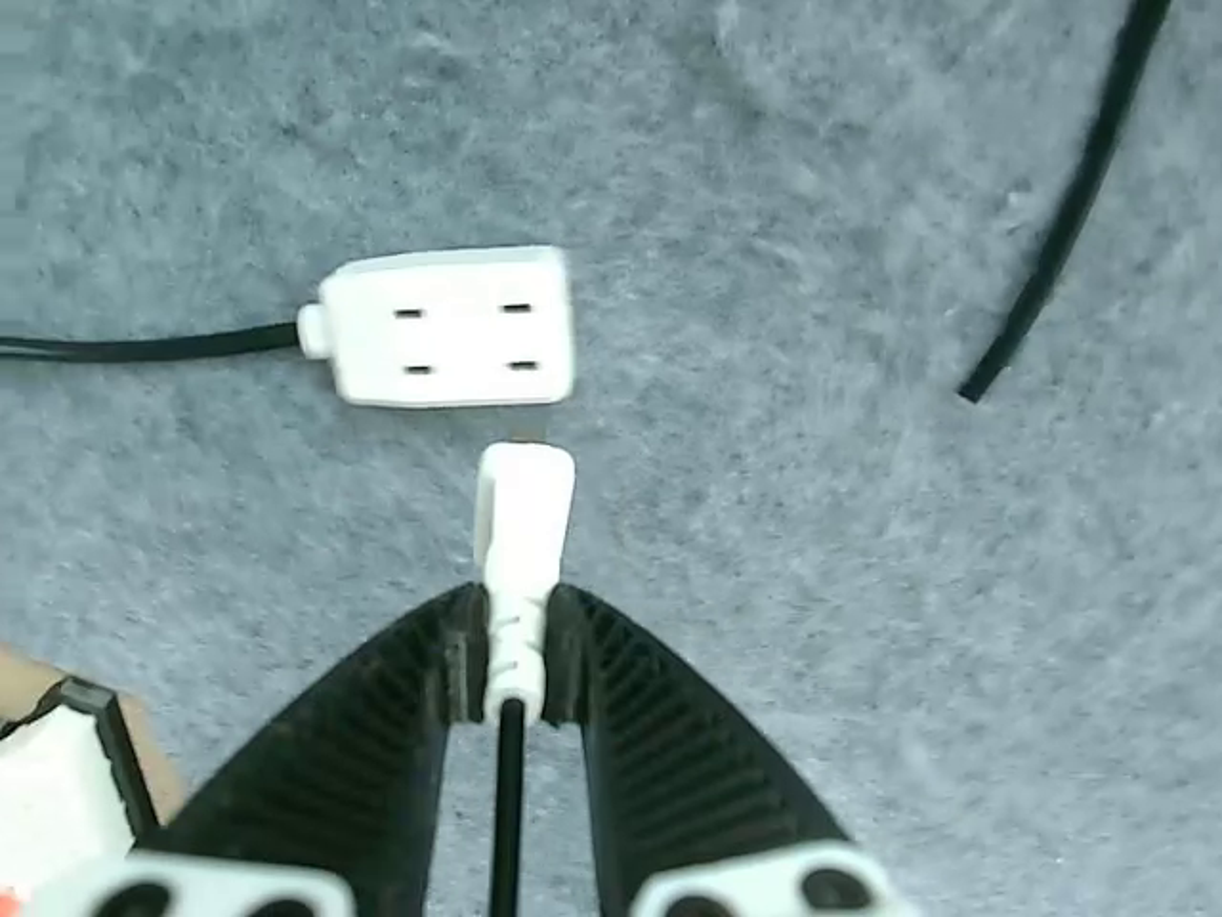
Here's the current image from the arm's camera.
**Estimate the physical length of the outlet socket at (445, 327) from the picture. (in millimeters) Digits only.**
63

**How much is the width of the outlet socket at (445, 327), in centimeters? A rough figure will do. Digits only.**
3

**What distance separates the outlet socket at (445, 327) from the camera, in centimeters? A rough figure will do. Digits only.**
19

